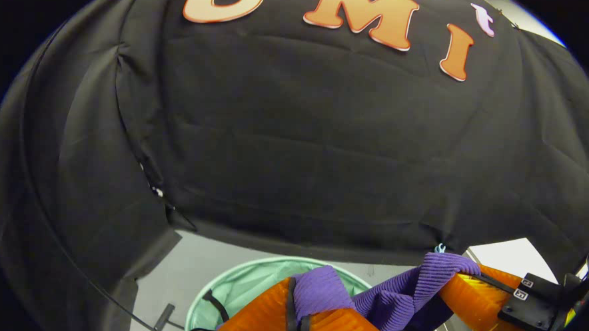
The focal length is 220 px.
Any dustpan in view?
nope
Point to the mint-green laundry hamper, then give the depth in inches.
(x=238, y=281), 12.5 inches
